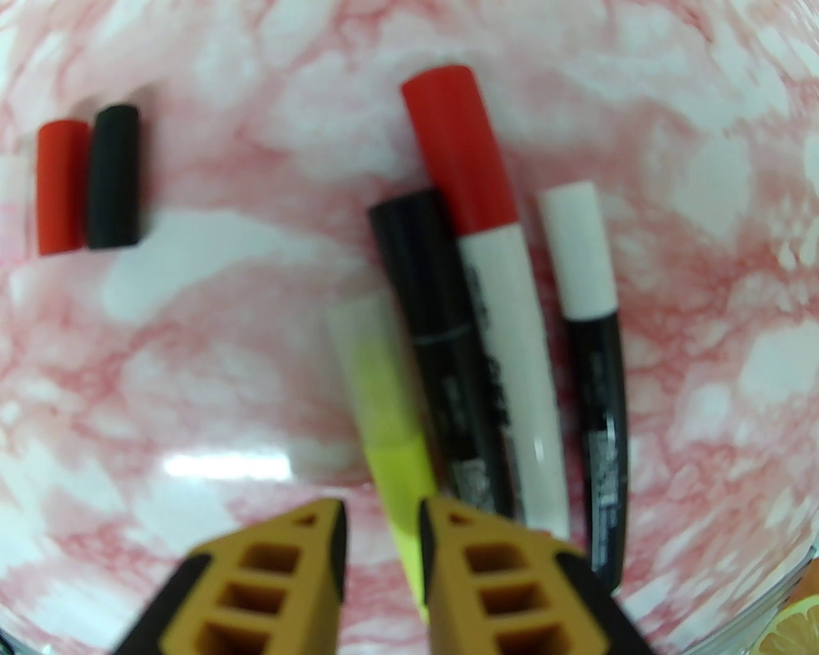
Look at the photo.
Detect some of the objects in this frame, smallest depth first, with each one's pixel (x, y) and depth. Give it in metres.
1. red marker cap: [63, 155]; 0.083 m
2. red marker cap: [459, 147]; 0.085 m
3. white marker with red cap: [460, 149]; 0.086 m
4. black marker cap: [113, 211]; 0.087 m
5. black marker: [415, 239]; 0.089 m
6. black marker: [571, 217]; 0.089 m
7. black marker cap: [421, 259]; 0.090 m
8. yellow highlighter: [365, 332]; 0.103 m

